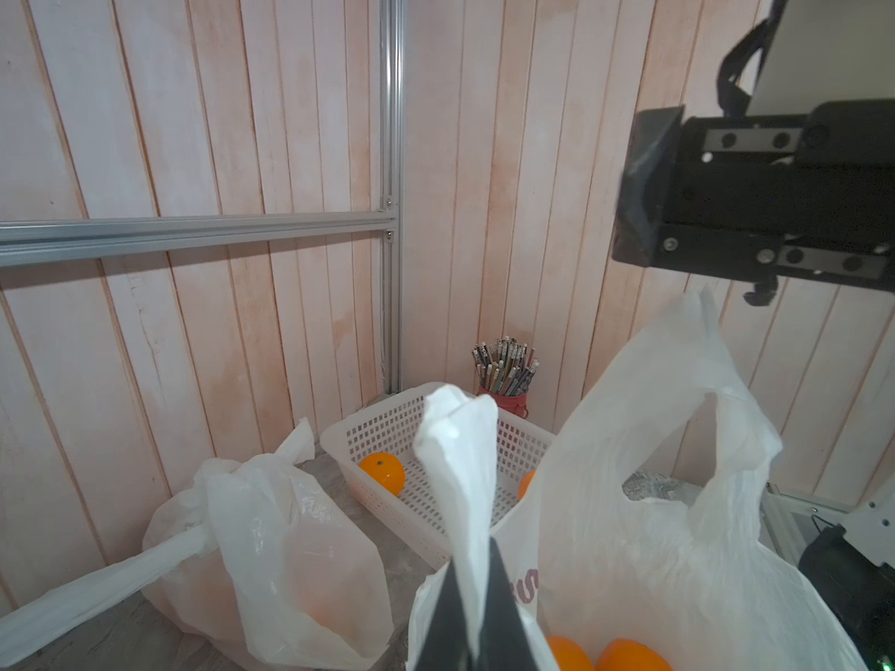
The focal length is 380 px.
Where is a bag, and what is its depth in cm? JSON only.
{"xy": [257, 565], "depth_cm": 30.0}
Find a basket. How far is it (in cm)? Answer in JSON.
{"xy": [376, 429], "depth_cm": 61.3}
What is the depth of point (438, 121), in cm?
71.2
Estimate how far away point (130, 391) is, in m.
0.427
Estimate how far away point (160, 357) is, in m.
0.452
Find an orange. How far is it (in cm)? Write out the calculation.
Location: (384, 467)
Endpoints: (369, 455), (404, 484)
Span in the image = sqrt((404 - 369)**2 + (484 - 455)**2) = 45 px
Physical span ~ 6.6 cm
Distance from the camera = focal length * physical span / span in the image = 380 * 6.6 / 45 = 55.7 cm
